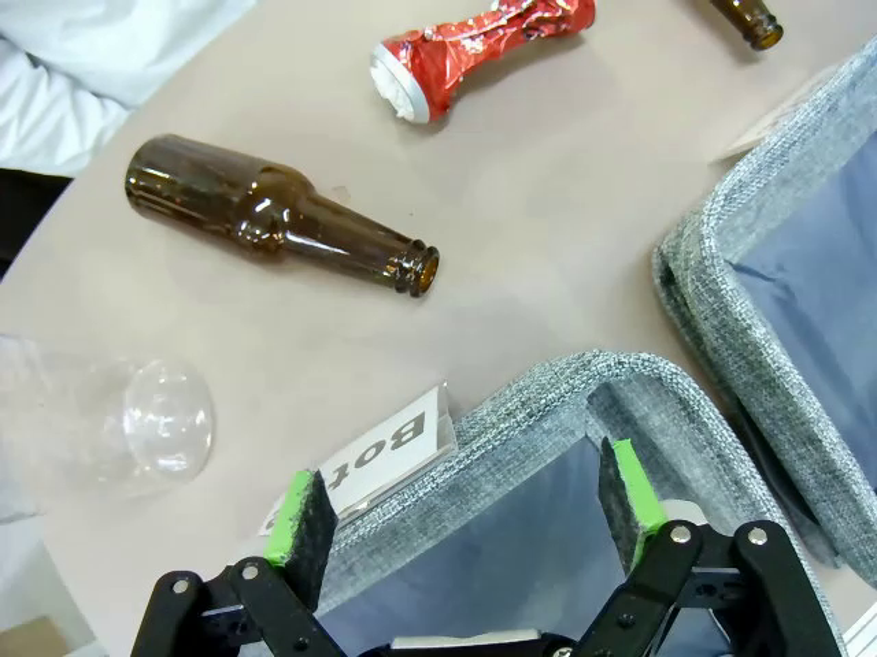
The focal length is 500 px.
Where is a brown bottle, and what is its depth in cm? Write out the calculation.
Pixel: (276, 218)
Endpoints: (270, 255), (298, 171)
Size in pixels = √((298 − 270)² + (255 − 171)²) = 89 px
True size ≈ 4.4 cm
Depth = focal length × true size ÷ size in pixels = 500 × 4.4 ÷ 89 = 24.7 cm
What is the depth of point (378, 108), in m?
0.271
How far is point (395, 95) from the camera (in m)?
0.239
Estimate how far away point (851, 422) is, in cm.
20.2
